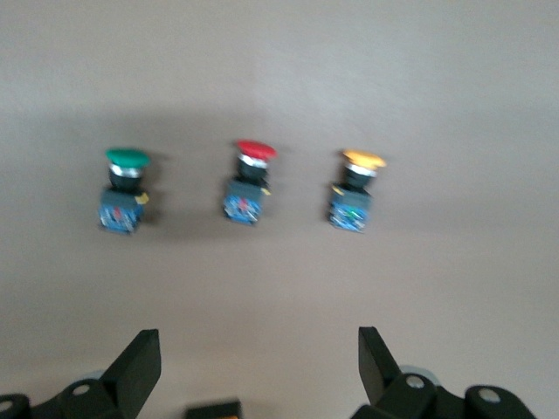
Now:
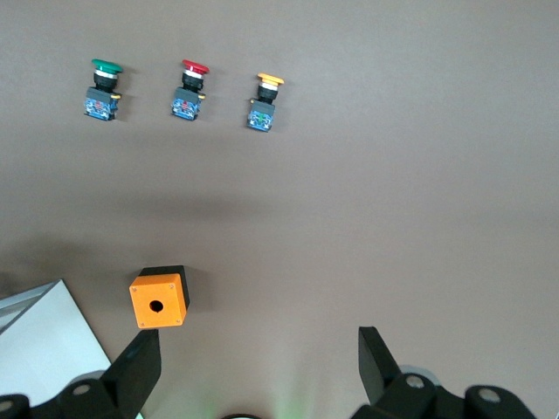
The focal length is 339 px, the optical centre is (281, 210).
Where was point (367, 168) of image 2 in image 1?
[486, 257]
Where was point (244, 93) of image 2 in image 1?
[322, 176]
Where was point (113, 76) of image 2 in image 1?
[137, 173]
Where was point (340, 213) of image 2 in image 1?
[449, 317]
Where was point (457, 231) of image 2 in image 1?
out of view
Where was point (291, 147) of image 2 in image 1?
[385, 241]
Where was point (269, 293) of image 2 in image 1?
out of view
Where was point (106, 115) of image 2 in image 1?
[129, 227]
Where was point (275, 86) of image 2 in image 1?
[371, 170]
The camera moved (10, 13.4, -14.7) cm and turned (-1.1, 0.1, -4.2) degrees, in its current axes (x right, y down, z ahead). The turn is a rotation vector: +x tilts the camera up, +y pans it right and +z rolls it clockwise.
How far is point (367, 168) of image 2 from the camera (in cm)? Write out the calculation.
Same point in image 1: (486, 257)
Lens distortion: small
Corrected for the turn = (486, 257) rotated by (1.1, -0.1, 4.2) degrees = (481, 265)
Disparity in x = 481 - 367 = 114 px
Pixels from centre = 481 - 281 = 200 px
Depth = (focal length × move right - pixels from centre × move ahead) / disparity = (339 × 10 - 200 × (-14.7)) / 114 = (3390 - (-2940)) / 114 = 6330 / 114 = 55.5 cm
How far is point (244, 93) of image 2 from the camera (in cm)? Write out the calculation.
Same point in image 1: (322, 176)
Lens distortion: small
Corrected for the turn = (322, 176) rotated by (1.1, -0.1, 4.2) degrees = (324, 173)
Disparity in x = 324 - 244 = 80 px
Pixels from centre = 324 - 281 = 43 px
Depth = (focal length × move right - pixels from centre × move ahead) / disparity = (339 × 10 - 43 × (-14.7)) / 80 = (3390 - (-632.1)) / 80 = 4022.1 / 80 = 50.3 cm
